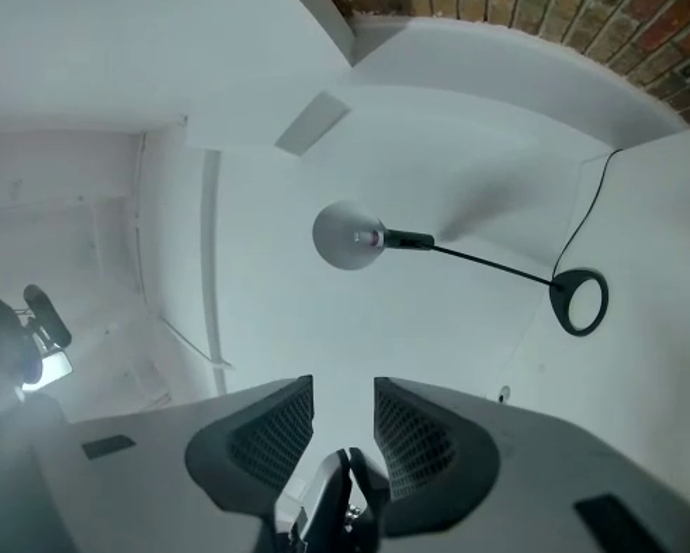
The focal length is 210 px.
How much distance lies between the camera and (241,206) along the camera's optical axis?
31.76 inches

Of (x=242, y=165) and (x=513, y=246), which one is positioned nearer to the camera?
(x=513, y=246)

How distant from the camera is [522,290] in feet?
1.58

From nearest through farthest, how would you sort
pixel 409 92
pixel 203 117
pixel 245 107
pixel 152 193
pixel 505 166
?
pixel 409 92, pixel 505 166, pixel 245 107, pixel 203 117, pixel 152 193

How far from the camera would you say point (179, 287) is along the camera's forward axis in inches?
43.55

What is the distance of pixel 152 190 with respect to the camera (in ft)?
3.30

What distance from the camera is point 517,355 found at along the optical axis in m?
0.51

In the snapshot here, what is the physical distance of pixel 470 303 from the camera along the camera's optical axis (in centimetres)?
55.0

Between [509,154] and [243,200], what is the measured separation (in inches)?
35.96

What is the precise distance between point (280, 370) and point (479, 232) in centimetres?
99.6

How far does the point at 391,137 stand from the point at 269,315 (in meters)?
0.81

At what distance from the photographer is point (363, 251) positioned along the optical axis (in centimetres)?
43.8

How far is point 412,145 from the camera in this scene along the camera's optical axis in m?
0.51

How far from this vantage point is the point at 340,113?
1.769 feet

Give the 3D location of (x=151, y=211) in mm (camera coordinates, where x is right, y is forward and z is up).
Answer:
(-1262, 1064, 418)

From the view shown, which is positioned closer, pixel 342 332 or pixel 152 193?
pixel 342 332

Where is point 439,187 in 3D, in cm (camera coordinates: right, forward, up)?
(25.0, 51.2, 23.5)

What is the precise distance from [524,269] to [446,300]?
235mm

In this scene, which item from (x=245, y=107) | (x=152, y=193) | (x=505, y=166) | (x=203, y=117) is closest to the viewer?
(x=505, y=166)

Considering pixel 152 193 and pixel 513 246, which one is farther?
pixel 152 193

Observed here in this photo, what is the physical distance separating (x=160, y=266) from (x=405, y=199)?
1540mm

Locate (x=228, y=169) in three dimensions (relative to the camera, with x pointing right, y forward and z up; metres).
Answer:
(-0.504, 0.791, 0.461)

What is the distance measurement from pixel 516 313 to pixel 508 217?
266 millimetres
